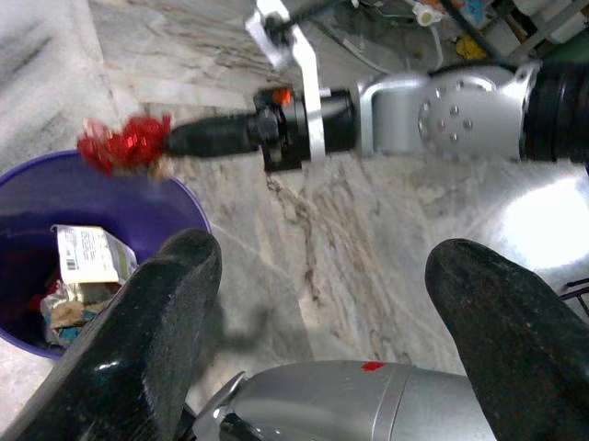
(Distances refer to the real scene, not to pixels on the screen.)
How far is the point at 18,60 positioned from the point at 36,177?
53.4 centimetres

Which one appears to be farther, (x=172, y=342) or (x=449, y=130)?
(x=449, y=130)

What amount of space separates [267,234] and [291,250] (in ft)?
0.25

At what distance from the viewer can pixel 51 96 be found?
828 millimetres

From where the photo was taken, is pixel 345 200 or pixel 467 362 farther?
pixel 345 200

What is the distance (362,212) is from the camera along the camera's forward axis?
1.19 metres

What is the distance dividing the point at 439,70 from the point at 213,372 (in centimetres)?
71.4

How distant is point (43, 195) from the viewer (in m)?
0.52

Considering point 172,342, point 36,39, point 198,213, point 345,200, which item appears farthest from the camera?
point 345,200

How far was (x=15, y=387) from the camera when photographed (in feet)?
1.96

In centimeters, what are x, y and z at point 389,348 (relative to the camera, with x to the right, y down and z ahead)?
(25.0, 34.8, 101.2)

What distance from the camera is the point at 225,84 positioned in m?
1.10

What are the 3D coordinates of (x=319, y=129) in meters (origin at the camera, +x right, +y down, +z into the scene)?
(0.017, -0.069, 0.280)

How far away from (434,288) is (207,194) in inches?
34.25

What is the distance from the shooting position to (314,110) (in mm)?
278

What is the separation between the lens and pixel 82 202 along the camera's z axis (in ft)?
1.94

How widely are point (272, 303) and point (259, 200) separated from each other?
276mm

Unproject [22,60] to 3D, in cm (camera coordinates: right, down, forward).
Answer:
(-61.2, -35.8, 83.1)

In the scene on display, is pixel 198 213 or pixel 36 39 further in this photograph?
pixel 36 39

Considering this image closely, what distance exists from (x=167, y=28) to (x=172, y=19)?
4.7 centimetres

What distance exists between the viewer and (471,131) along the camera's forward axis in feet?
0.78

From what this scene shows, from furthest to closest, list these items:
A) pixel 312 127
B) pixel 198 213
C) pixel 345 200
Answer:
1. pixel 345 200
2. pixel 198 213
3. pixel 312 127

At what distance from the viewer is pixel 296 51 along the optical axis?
267 millimetres
